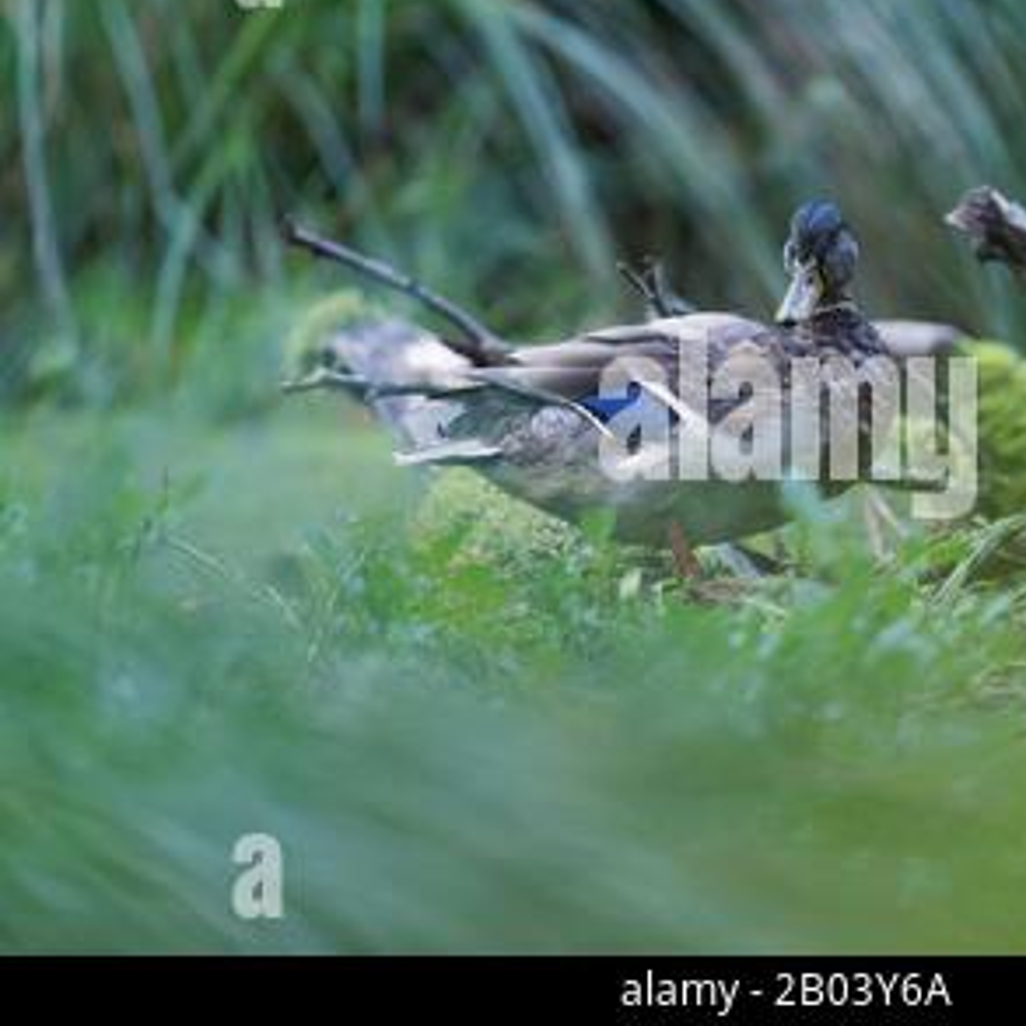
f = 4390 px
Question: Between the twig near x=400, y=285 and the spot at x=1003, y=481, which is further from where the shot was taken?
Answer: The spot at x=1003, y=481

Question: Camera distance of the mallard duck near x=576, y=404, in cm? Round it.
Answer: 291 cm

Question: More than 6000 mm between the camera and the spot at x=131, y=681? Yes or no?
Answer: No

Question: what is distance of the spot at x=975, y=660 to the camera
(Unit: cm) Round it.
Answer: 288 cm

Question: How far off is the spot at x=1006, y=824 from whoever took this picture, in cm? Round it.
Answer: 269 cm

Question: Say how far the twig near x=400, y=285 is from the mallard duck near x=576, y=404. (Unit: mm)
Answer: 304 mm

